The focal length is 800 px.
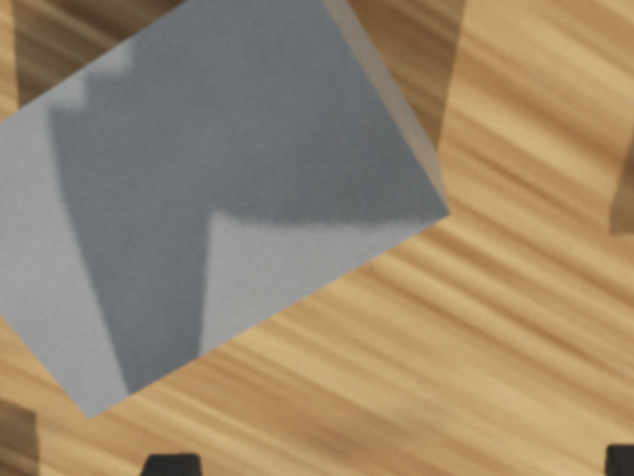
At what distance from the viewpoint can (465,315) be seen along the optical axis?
17.8cm

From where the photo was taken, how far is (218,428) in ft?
0.635

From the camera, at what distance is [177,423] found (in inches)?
7.64

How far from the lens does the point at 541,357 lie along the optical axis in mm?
180

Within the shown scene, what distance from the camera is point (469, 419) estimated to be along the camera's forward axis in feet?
0.613

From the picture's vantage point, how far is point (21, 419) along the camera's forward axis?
197 mm

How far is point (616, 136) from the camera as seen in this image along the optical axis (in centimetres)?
16.2

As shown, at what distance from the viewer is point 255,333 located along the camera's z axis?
18.4 centimetres

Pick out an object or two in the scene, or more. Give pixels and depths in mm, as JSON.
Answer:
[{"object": "block", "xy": [188, 181], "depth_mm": 128}]
